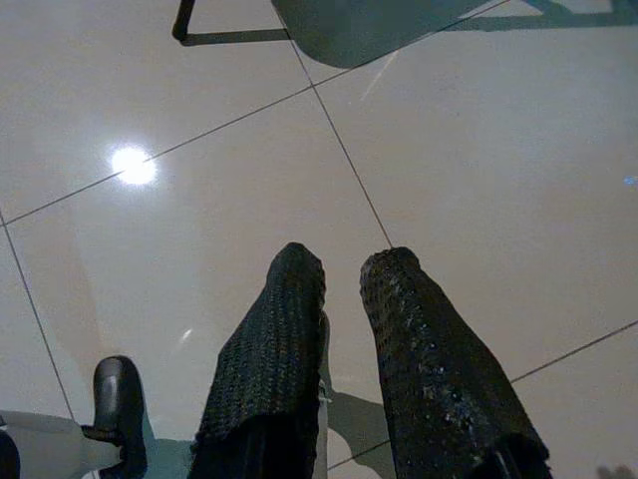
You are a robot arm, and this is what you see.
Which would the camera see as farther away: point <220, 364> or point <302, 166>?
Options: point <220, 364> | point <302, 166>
point <302, 166>
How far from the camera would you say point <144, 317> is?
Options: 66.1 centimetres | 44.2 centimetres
66.1 centimetres
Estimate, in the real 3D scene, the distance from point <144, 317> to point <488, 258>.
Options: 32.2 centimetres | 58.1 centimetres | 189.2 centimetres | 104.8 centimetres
58.1 centimetres
